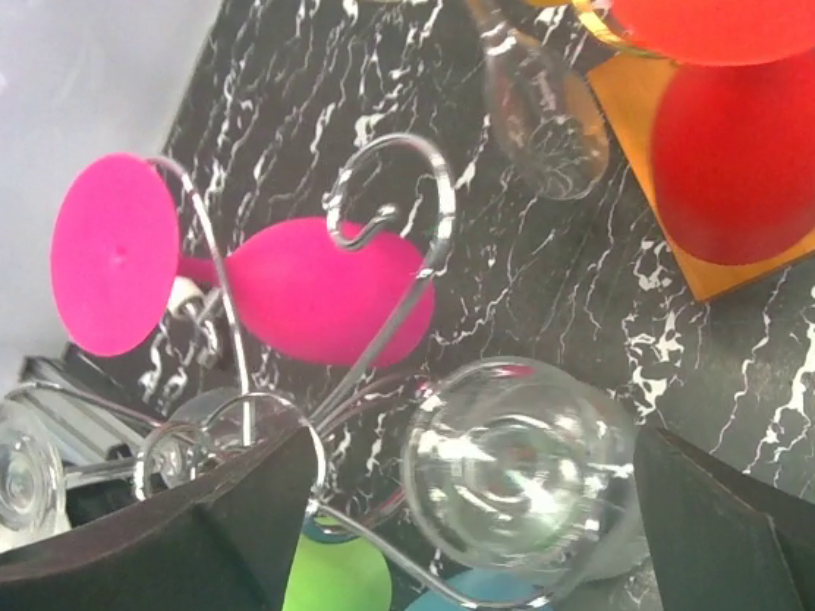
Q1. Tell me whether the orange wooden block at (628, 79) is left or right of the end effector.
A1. Right

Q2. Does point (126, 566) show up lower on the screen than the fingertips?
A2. Yes

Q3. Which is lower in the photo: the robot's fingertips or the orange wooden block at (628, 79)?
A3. The robot's fingertips

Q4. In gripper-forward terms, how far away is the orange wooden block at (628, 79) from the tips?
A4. 40.7 centimetres

